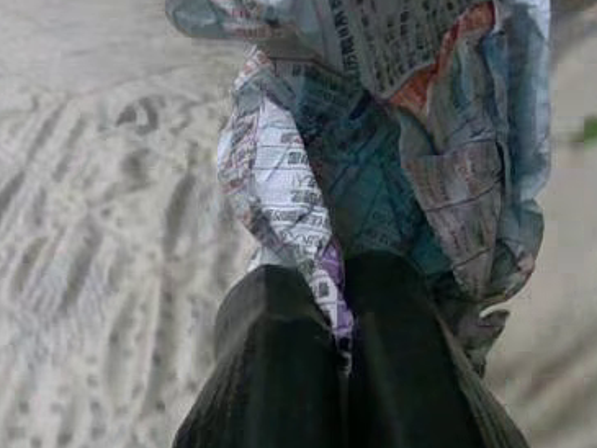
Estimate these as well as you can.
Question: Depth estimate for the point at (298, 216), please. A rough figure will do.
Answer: 9 centimetres

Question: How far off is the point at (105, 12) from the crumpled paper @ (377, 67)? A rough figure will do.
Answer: 87 centimetres

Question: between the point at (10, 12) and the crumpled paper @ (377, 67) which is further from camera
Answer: The point at (10, 12)

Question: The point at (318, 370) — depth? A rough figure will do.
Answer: 7 centimetres

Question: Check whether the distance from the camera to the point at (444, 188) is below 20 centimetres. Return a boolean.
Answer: True

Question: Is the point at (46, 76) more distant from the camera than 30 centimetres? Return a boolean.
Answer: True

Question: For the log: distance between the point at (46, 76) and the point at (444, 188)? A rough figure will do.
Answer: 70 centimetres

